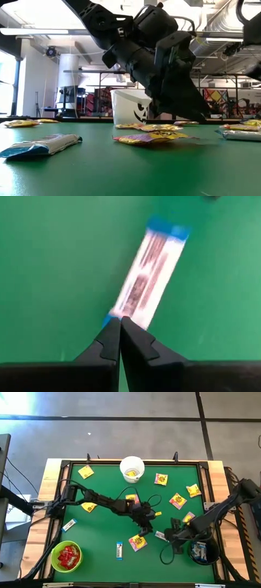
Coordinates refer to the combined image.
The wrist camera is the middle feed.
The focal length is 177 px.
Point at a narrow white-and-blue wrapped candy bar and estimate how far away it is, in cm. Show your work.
Location: (153, 272)
Opposite edges: (132, 264), (168, 280)
Size in pixels = √((168 − 132)² + (280 − 264)²) = 39 px
Real size ≈ 3.0 cm
Depth = focal length × real size ÷ size in pixels = 177 × 3.0 ÷ 39 = 13.6 cm
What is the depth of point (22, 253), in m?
0.150
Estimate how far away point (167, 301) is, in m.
0.143
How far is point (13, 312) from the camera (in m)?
0.149
